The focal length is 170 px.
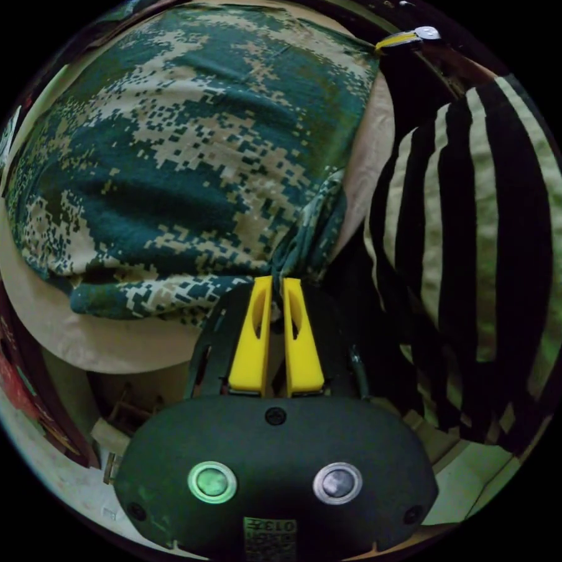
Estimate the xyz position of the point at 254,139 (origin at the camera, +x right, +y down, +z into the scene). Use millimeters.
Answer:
(-28, -154, 151)

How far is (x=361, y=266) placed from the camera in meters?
0.204

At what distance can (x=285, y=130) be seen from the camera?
0.156 m

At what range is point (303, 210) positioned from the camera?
0.179 meters

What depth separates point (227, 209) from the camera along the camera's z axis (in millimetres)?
165

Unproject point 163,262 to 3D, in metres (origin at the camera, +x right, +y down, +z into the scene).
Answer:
(-0.121, -0.019, 0.154)

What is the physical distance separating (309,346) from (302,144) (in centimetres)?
20.9

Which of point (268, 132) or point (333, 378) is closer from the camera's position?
point (333, 378)

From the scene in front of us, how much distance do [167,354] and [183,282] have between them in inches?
4.31

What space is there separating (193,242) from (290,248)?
10.0 cm

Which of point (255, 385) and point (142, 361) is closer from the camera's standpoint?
point (255, 385)

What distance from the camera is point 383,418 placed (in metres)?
0.042

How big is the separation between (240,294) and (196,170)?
14.4cm

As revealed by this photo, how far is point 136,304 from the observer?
143mm

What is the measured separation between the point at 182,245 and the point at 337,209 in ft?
0.579

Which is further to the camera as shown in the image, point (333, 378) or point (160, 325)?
point (160, 325)

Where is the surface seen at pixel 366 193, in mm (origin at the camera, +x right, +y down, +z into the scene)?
(116, -119, 202)

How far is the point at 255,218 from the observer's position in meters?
0.173

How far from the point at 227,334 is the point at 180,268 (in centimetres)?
11.9

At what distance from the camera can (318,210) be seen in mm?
172

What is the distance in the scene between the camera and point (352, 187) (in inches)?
7.71
